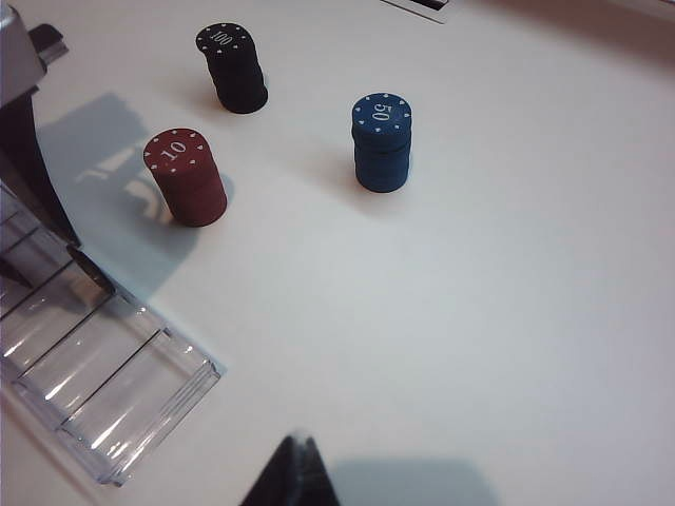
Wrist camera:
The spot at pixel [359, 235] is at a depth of 32.6cm.
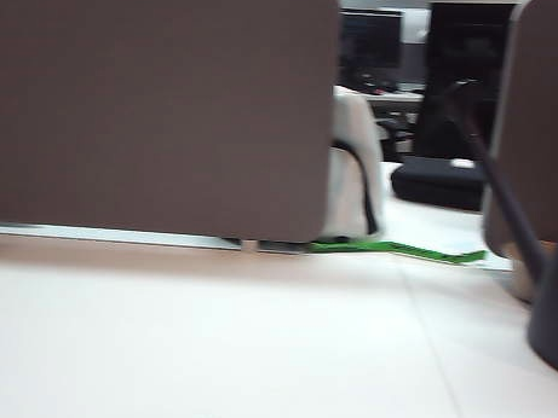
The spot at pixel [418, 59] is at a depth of 356.9cm.
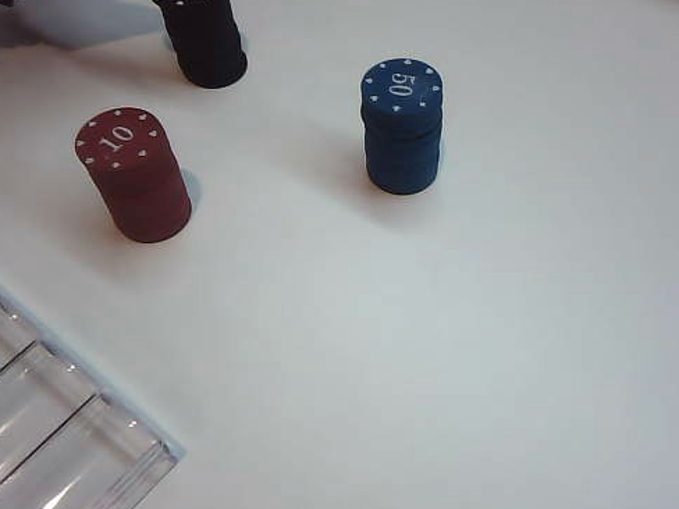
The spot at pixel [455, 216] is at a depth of 32.5cm.
